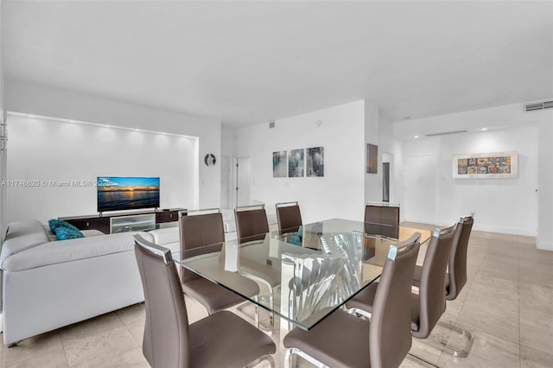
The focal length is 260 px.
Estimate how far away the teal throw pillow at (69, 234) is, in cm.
252.1
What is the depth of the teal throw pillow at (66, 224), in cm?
297.5
